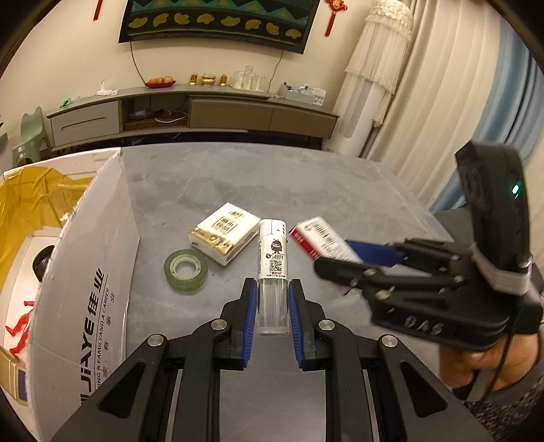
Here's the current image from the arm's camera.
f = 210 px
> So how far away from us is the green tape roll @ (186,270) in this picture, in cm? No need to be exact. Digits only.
21
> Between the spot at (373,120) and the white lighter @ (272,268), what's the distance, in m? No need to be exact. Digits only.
1.94
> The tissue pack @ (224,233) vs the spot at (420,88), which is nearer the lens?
tissue pack @ (224,233)
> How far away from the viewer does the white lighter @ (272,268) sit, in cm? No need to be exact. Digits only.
13
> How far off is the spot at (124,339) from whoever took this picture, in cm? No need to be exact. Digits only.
13
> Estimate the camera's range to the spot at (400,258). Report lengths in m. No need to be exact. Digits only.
0.15
